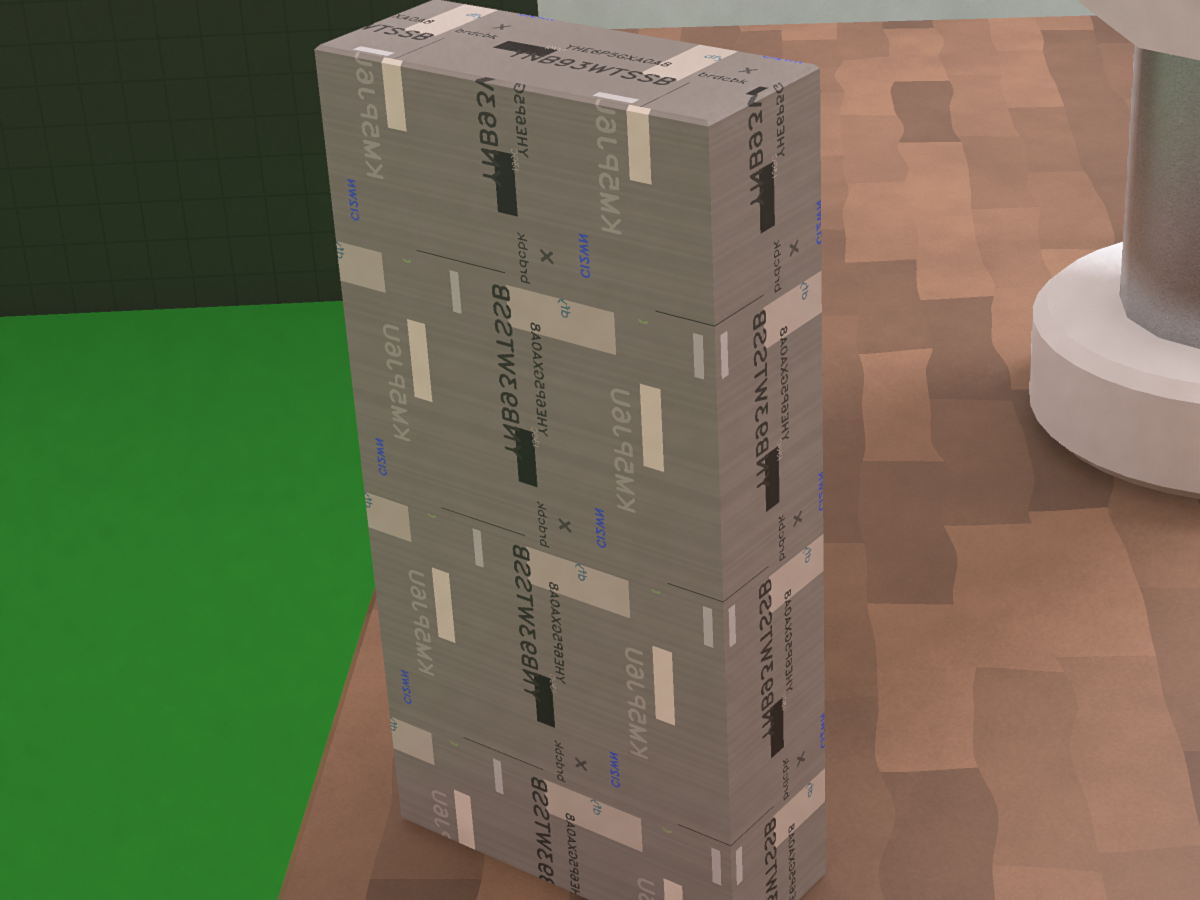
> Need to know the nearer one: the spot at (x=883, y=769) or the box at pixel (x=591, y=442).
the box at pixel (x=591, y=442)
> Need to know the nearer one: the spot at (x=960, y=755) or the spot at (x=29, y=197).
the spot at (x=960, y=755)
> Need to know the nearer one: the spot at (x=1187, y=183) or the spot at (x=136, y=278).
the spot at (x=1187, y=183)
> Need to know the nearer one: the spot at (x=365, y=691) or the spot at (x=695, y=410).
the spot at (x=695, y=410)
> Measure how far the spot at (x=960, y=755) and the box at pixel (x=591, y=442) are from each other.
14.7cm
